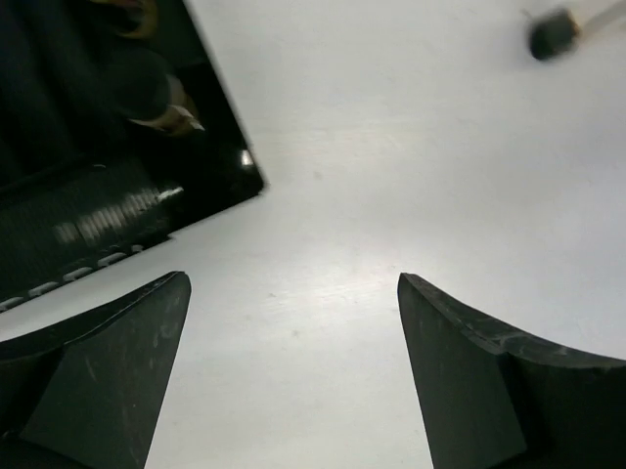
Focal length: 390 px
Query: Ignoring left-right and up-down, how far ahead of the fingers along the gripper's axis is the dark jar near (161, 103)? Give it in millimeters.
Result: 115 mm
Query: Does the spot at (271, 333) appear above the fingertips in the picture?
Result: no
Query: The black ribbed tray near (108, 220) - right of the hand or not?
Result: no
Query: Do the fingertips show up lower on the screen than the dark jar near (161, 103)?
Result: yes
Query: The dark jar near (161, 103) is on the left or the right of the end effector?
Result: left
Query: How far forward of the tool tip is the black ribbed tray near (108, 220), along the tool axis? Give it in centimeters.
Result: 10.9 cm
